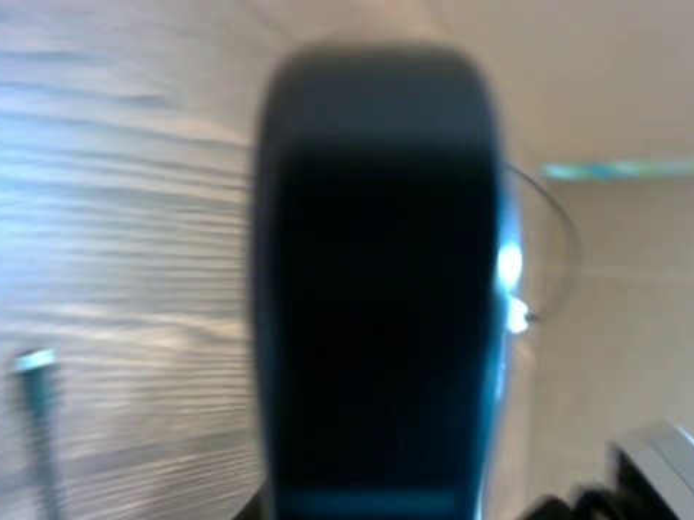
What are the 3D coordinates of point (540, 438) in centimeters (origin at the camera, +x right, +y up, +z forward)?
(41.0, -37.9, 97.7)

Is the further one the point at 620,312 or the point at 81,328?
the point at 620,312

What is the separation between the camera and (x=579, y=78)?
64.8cm

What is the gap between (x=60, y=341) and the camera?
0.725ft

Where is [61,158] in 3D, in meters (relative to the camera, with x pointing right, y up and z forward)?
(-0.132, 0.047, 0.220)

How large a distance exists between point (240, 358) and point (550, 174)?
3.083 ft

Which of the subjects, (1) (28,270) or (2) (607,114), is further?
(2) (607,114)

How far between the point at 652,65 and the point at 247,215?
58.7 cm

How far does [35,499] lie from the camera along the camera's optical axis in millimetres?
214

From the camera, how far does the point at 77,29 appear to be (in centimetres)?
22.4

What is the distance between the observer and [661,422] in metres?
0.869

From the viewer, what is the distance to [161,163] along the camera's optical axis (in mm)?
262

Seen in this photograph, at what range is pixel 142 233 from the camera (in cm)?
25.4

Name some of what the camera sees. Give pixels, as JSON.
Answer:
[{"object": "phone", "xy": [376, 289]}]

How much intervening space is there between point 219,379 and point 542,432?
0.890 m

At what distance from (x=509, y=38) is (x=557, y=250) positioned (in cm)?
57.6

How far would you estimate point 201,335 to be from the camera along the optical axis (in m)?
0.287
